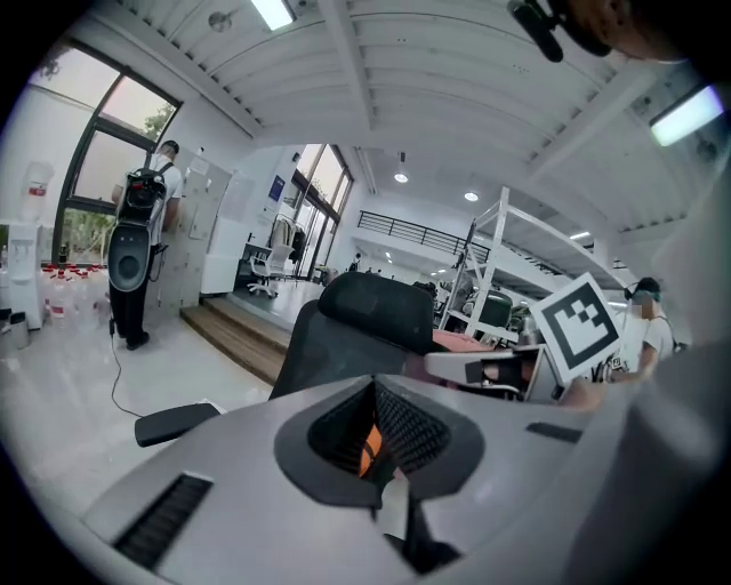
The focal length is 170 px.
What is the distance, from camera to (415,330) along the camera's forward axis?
0.441 meters

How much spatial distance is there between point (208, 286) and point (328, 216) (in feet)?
15.014

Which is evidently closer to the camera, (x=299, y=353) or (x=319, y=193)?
(x=299, y=353)

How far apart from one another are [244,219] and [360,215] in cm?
481.8

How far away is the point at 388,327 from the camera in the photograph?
0.481 m

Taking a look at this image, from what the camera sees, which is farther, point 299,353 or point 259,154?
point 259,154

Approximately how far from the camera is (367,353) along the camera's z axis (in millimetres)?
495

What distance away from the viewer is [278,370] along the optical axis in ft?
4.576

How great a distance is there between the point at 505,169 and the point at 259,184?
377.2 cm

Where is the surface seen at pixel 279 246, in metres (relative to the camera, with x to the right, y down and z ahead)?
(-1.415, -0.714, 2.512)

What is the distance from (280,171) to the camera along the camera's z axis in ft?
9.370

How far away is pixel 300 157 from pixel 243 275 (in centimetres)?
289.0

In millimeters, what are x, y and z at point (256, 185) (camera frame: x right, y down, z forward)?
(-2017, -1902, 2498)

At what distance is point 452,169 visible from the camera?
180.21 inches

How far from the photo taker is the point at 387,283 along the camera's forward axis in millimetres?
518

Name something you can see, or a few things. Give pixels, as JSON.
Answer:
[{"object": "orange bag", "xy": [368, 451]}]

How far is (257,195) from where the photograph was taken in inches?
102.65

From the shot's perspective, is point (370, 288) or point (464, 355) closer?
point (464, 355)
